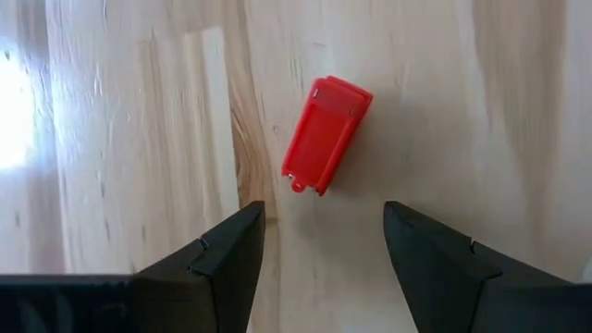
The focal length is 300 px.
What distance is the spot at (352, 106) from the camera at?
About 4 inches

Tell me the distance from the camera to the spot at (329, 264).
About 4 inches

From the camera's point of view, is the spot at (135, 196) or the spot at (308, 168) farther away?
The spot at (135, 196)

